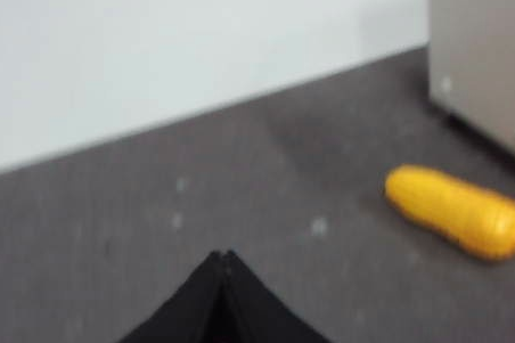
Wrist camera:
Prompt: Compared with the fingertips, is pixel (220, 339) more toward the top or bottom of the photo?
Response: bottom

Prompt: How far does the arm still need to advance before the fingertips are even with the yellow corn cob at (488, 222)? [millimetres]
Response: 241

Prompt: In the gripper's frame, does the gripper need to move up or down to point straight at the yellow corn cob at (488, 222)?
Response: down

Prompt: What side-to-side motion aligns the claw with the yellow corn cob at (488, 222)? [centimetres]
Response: 19.7 to the right

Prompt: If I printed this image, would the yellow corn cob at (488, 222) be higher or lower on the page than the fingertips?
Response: higher

